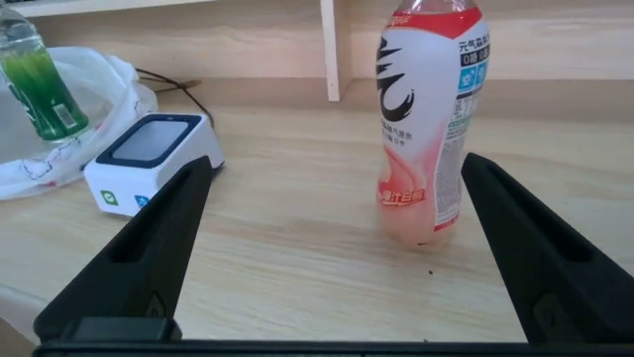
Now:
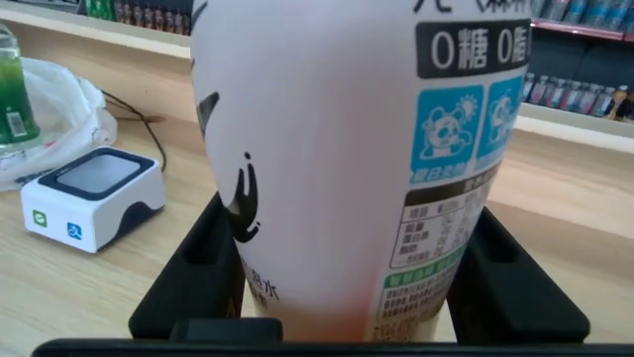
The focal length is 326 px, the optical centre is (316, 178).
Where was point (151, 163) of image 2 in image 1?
[198, 118]
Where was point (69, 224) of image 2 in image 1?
[137, 197]
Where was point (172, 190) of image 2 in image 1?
[228, 147]
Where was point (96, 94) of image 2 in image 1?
[127, 68]
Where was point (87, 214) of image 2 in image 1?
[150, 183]
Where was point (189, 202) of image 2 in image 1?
[250, 155]
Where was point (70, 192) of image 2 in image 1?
[128, 165]
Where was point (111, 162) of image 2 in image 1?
[159, 127]
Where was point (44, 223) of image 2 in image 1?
[114, 202]
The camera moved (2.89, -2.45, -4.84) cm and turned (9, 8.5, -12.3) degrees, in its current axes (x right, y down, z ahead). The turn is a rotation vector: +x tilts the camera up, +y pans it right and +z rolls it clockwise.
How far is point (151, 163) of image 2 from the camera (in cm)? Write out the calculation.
Match in image 1: (198, 118)
Lens distortion: small
With the camera's turn undone = (198, 118) rotated by (-9, -8.5, 12.3) degrees = (155, 138)
Disparity in y = 138 − 163 = -25 px
Pixels from centre = 138 − 178 = -40 px
Depth = (focal length × move down − pixels from centre × move ahead) / disparity = (326 × (-2.45) − (-40) × (-4.84)) / (-25) = (-798.7 − 193.6) / (-25) = -992.3 / (-25) = 39.7 cm
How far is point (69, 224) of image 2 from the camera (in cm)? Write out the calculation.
Match in image 1: (137, 197)
Lens distortion: small
With the camera's turn undone = (137, 197) rotated by (-9, -8.5, 12.3) degrees = (59, 204)
Disparity in y = 204 − 224 = -20 px
Pixels from centre = 204 − 178 = 26 px
Depth = (focal length × move down − pixels from centre × move ahead) / disparity = (326 × (-2.45) − 26 × (-4.84)) / (-20) = (-798.7 − (-125.84)) / (-20) = -672.86 / (-20) = 33.6 cm
